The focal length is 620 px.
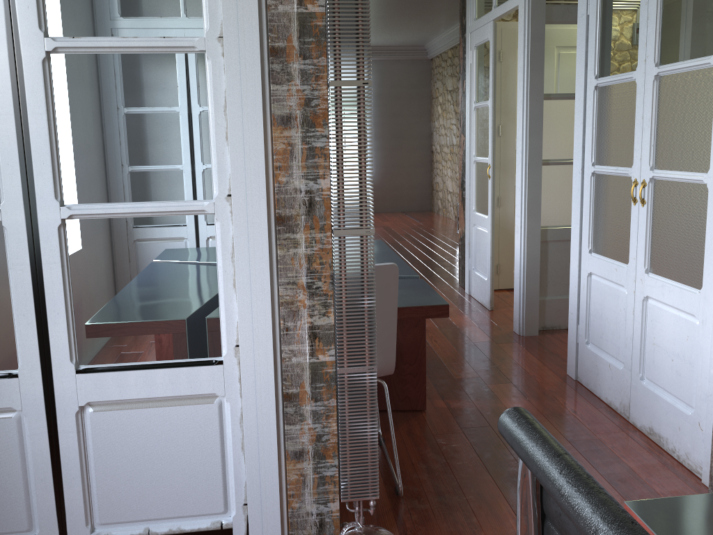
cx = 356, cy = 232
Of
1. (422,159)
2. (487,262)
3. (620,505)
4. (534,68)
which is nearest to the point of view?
(620,505)

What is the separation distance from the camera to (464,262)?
5504 mm

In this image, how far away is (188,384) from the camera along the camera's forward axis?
1.74 meters

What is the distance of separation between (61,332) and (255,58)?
2.98 ft

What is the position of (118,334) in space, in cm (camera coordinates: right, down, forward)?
(-66, 28, 171)

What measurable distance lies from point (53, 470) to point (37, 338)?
0.38 m

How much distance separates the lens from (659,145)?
2.60 m

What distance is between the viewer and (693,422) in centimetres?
243

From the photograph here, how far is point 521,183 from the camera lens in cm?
406

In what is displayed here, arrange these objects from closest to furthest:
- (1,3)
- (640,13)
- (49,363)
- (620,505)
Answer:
(620,505), (1,3), (49,363), (640,13)

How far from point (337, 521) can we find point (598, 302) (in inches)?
75.6

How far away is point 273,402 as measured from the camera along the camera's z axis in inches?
69.7

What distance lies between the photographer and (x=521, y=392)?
3.26 m

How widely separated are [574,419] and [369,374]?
5.35 feet

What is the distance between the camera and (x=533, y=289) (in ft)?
13.6

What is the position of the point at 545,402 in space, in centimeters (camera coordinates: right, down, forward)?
(96, 86, 314)

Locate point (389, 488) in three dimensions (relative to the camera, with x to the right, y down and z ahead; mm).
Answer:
(128, 991, 2390)

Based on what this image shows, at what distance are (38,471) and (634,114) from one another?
8.77 ft

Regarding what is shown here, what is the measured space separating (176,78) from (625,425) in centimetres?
249

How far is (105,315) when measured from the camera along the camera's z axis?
1.70 metres

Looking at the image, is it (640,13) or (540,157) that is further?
(540,157)

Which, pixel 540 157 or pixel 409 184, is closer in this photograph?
pixel 540 157

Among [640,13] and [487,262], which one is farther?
[487,262]
